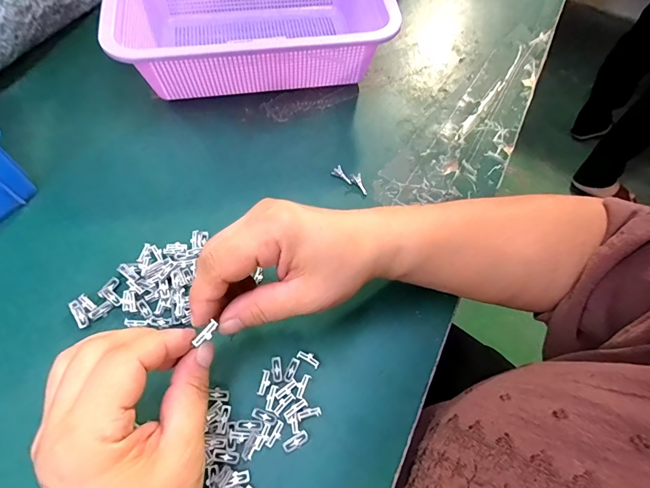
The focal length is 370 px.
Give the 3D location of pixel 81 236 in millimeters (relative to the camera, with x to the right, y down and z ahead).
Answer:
(-201, -6, 308)

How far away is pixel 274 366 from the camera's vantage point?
0.261 metres

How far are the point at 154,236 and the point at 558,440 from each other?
302mm

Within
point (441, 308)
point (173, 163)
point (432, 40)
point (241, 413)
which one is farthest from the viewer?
point (432, 40)

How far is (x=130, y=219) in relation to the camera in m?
0.318

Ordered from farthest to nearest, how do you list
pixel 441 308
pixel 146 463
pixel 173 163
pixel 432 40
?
pixel 432 40, pixel 173 163, pixel 441 308, pixel 146 463

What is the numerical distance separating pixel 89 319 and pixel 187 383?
0.131 metres

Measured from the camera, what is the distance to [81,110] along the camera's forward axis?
37.5 centimetres

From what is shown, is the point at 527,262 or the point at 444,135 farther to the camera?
the point at 444,135

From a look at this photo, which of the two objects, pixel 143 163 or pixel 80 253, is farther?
pixel 143 163

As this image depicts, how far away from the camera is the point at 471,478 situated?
0.199 metres

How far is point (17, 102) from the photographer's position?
375 mm

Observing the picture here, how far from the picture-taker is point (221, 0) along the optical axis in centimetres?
44.0

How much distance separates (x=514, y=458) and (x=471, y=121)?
0.306 meters

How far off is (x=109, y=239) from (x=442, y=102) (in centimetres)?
34.7

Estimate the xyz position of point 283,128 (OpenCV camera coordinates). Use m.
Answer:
(-0.041, -0.114, 0.371)

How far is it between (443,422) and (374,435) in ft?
0.150

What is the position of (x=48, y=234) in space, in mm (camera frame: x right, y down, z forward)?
(-226, -8, 307)

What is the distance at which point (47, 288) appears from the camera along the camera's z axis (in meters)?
0.285

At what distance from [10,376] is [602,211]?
429 millimetres

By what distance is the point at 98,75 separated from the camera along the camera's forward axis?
0.396 meters

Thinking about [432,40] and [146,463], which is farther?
[432,40]

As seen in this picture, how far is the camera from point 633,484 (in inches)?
6.28
